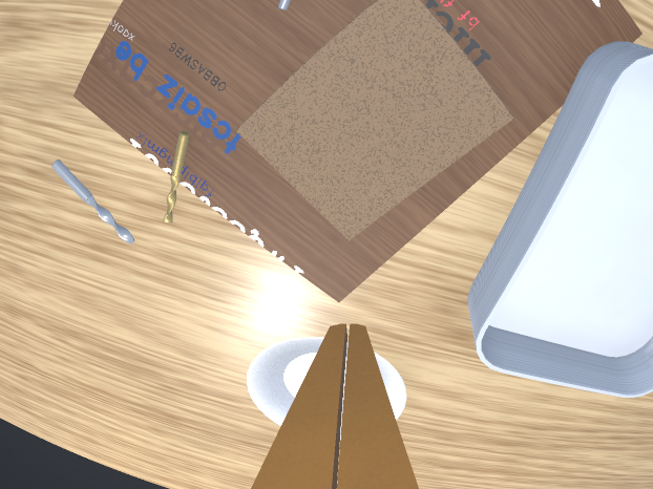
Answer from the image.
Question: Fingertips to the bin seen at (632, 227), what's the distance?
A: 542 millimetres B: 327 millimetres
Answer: B

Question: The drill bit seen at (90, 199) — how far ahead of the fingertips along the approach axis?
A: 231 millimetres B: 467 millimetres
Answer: A

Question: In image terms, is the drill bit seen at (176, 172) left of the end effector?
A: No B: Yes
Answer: B

